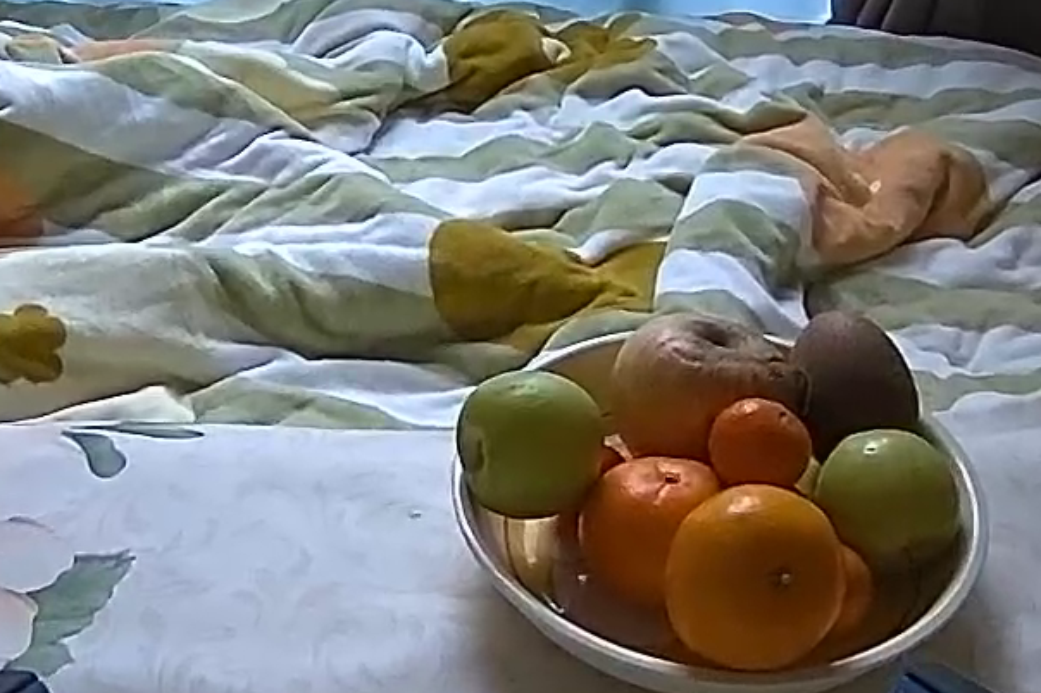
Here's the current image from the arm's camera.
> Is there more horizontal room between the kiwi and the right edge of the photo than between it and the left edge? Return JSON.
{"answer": "no"}
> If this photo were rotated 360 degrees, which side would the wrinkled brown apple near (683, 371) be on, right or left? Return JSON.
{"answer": "right"}
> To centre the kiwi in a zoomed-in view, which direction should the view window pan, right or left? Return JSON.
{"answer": "right"}
